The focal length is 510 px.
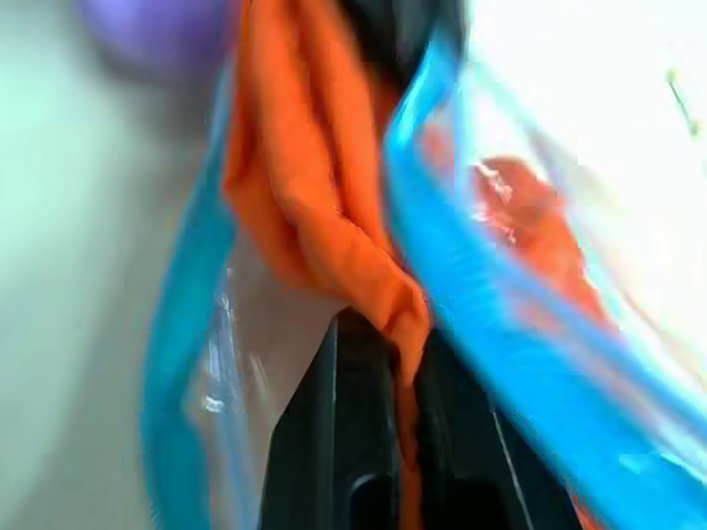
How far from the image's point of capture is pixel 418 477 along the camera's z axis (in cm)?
6.5

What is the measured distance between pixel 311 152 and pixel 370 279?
0.03 metres

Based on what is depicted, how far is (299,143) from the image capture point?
90 mm

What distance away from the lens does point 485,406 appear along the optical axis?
0.06 m

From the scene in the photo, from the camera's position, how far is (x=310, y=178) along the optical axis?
8.6 cm

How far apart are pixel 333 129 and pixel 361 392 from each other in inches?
1.97

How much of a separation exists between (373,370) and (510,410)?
0.72 inches

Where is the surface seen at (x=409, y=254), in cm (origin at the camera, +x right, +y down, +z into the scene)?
(0.9, -0.2, 8.2)

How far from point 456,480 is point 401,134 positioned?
0.209 ft

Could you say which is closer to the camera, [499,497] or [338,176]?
[499,497]

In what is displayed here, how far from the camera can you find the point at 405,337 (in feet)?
0.23

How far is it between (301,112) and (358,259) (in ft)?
0.11

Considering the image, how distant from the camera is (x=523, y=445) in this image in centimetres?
6.1

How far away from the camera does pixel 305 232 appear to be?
0.273 feet

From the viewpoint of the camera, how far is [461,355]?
0.07 m

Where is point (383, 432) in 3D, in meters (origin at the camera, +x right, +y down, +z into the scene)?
(0.004, 0.020, 0.060)

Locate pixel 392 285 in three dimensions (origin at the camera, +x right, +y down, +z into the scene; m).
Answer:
(0.006, 0.003, 0.074)

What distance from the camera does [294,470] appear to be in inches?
2.33

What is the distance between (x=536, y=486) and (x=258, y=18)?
9.8 cm
